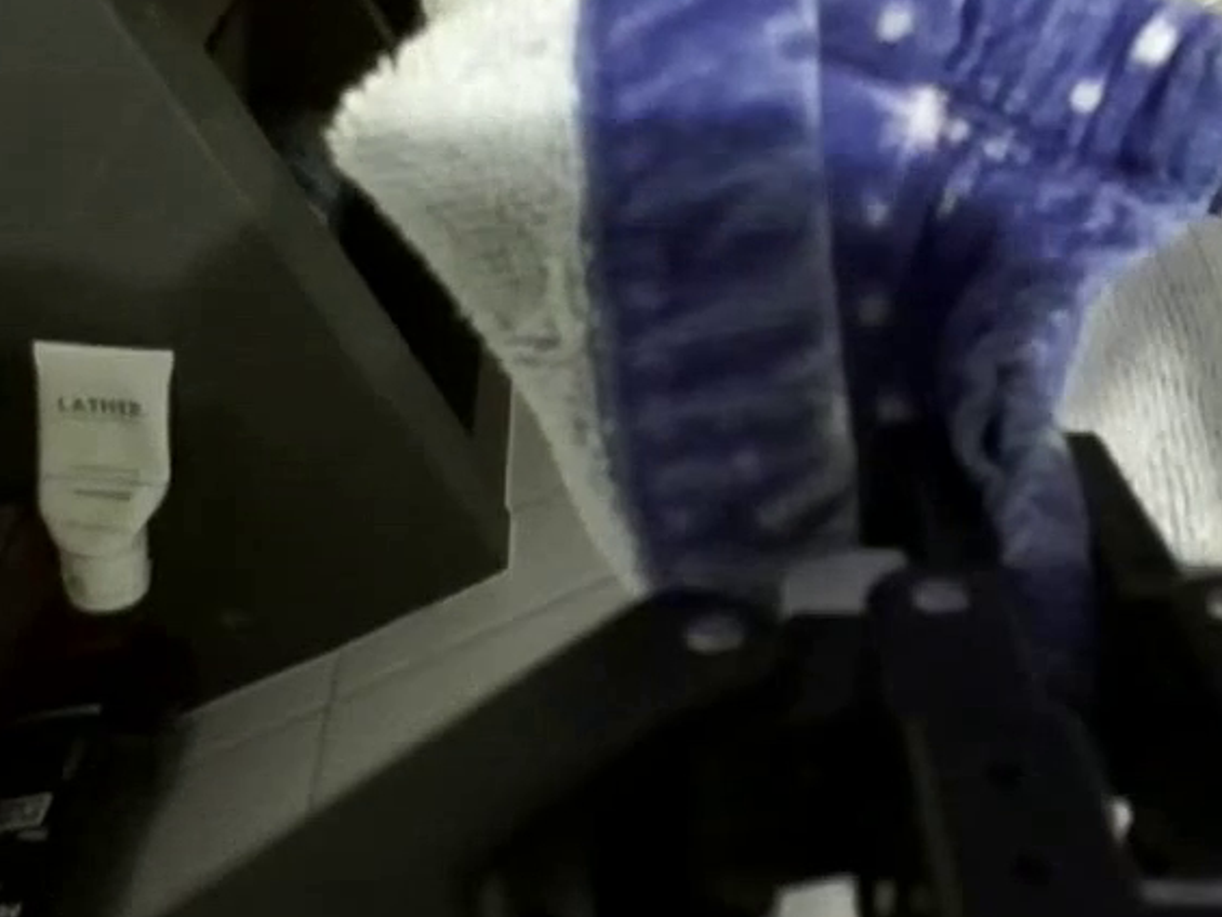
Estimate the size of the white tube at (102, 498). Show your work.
True size ≈ 9.7 cm
Endpoints: (102, 347), (102, 610)
Size in the image = 610 − 347 = 263 px
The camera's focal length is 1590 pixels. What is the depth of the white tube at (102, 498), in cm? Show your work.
Depth = focal length × true size ÷ size in the image = 1590 × 9.7 ÷ 263 = 58.6 cm
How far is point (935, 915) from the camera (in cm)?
8.5
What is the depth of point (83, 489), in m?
0.562
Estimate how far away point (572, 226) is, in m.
0.142
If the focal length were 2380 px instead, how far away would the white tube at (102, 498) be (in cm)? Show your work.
Depth = focal length × true size ÷ size in the image = 2380 × 9.7 ÷ 263 = 87.8 cm
